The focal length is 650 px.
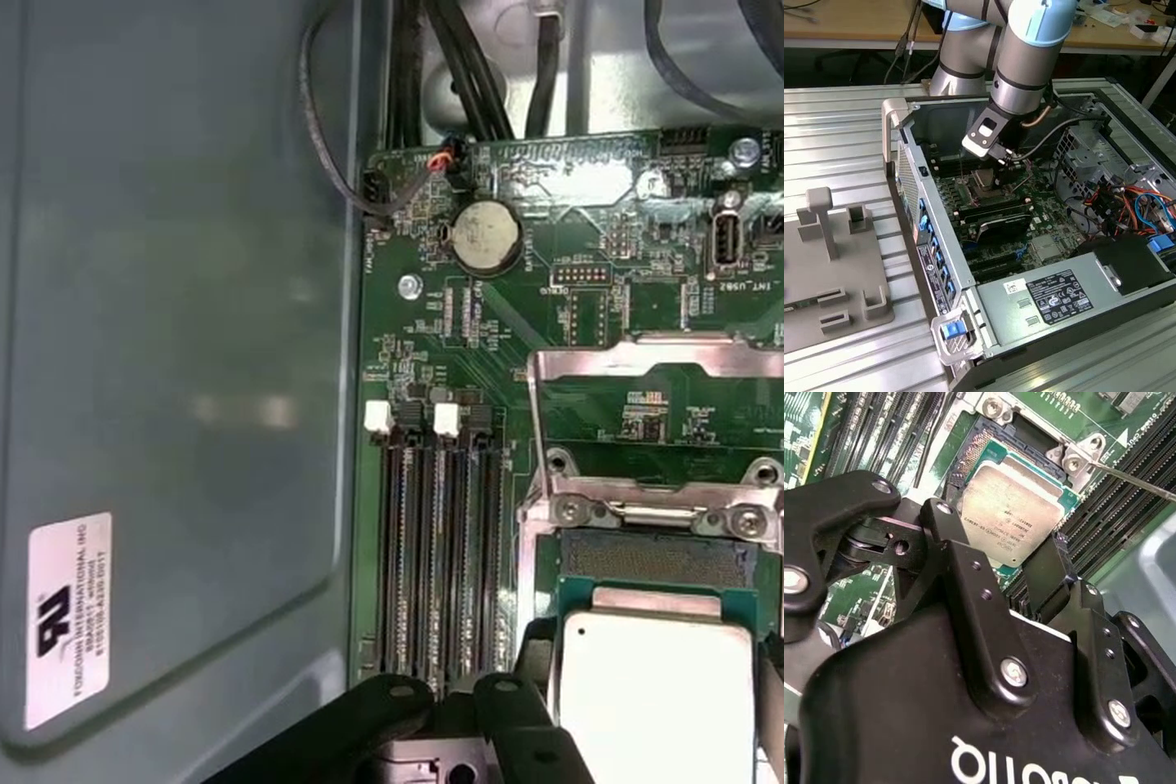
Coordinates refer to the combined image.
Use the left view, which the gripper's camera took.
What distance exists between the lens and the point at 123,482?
0.104 m

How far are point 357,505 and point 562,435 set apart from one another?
2.32 inches

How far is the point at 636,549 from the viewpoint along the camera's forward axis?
5.71 inches

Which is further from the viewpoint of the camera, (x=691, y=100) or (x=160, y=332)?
(x=691, y=100)

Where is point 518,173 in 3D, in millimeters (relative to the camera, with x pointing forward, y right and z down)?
(166, 33, -56)

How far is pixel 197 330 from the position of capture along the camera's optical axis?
0.122 m

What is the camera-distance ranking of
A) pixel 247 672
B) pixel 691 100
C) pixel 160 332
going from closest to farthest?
pixel 160 332 < pixel 247 672 < pixel 691 100

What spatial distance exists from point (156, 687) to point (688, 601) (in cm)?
10.8

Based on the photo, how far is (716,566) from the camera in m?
0.138

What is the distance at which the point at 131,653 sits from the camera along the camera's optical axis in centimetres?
10.6

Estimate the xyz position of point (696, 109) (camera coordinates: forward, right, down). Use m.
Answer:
(0.163, 0.079, -0.073)

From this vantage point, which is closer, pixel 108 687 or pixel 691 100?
pixel 108 687

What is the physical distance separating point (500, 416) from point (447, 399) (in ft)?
0.050

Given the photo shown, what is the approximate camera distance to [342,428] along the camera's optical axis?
6.92 inches

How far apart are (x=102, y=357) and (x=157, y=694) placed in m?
0.058

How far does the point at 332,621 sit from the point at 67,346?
10.9cm

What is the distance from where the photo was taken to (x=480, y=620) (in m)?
0.168

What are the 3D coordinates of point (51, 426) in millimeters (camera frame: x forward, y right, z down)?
(91, -47, 5)

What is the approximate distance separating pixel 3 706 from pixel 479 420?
0.364 feet

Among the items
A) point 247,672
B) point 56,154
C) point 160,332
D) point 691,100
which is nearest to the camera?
point 56,154

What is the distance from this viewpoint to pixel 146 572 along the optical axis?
0.358 feet

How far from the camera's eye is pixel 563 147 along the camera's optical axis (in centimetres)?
16.2

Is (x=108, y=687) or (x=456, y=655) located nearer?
(x=108, y=687)
